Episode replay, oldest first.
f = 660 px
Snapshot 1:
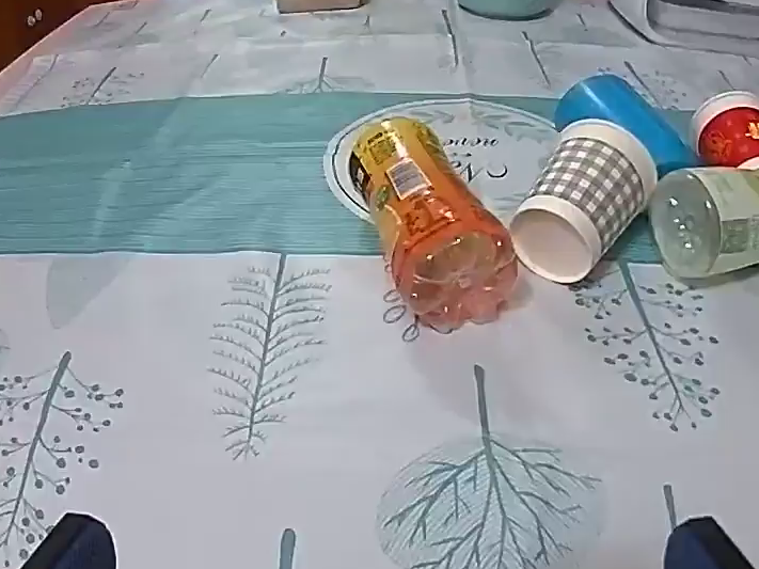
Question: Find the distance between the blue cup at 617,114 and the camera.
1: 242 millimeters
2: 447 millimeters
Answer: 2

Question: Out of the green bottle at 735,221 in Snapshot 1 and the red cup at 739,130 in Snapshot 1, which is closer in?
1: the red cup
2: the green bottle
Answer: 2

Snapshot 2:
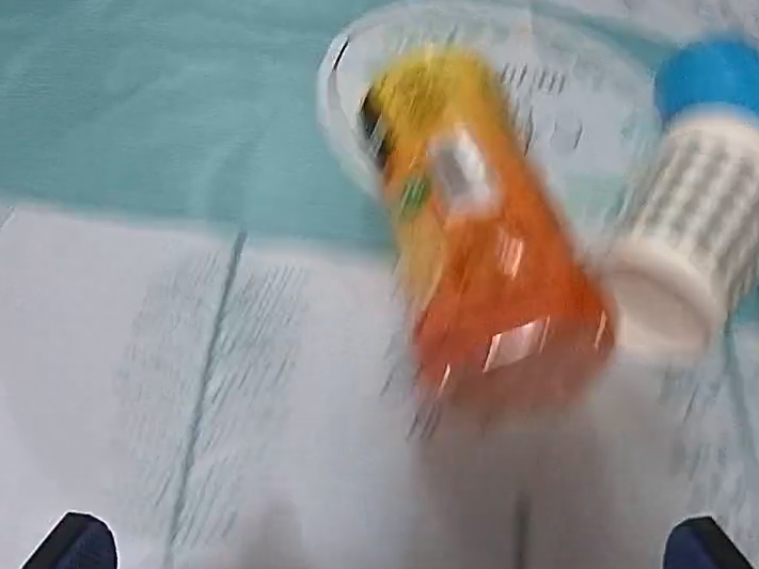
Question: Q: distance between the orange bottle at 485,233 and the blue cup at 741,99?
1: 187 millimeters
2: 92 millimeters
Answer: 1

